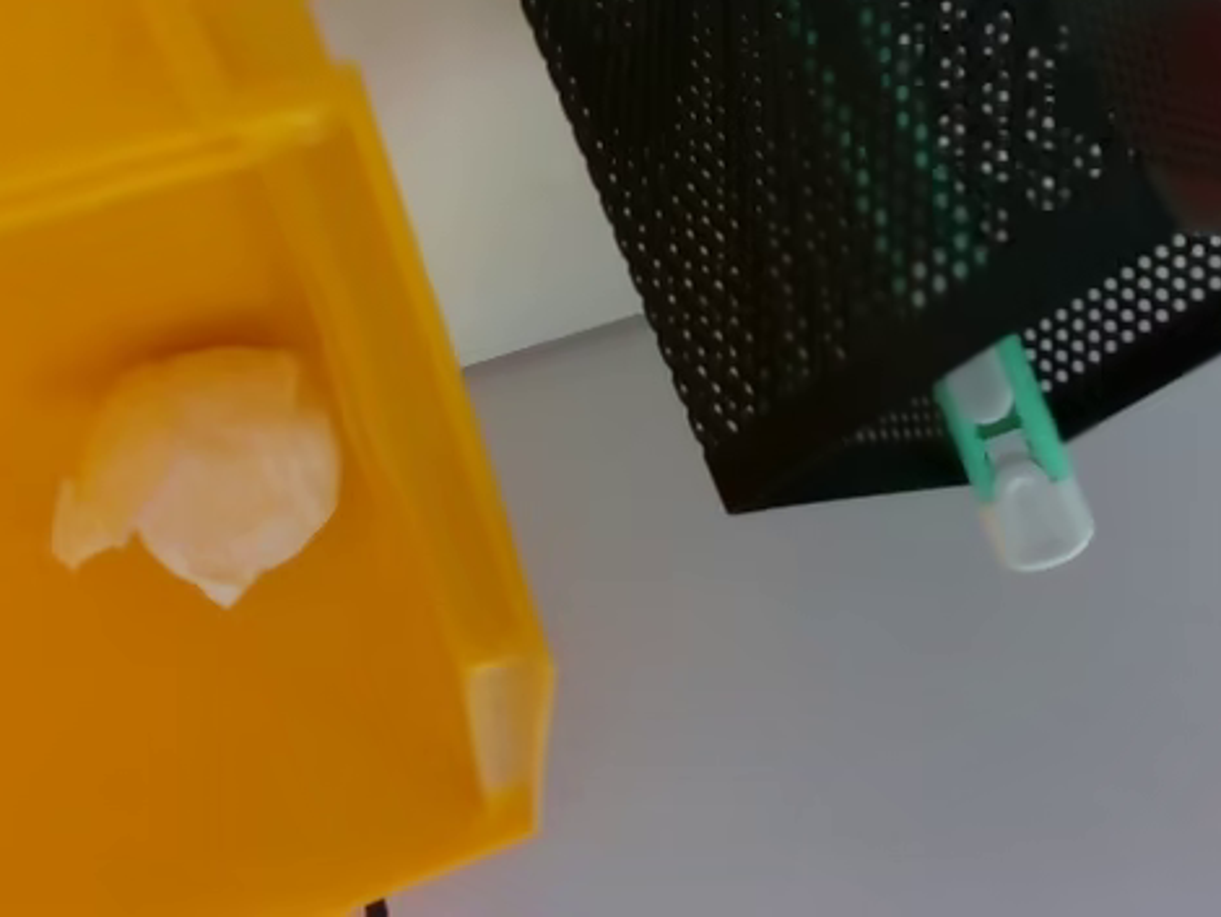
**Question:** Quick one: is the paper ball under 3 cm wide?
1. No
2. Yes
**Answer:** 1.

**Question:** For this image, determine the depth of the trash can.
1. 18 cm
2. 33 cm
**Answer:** 2.

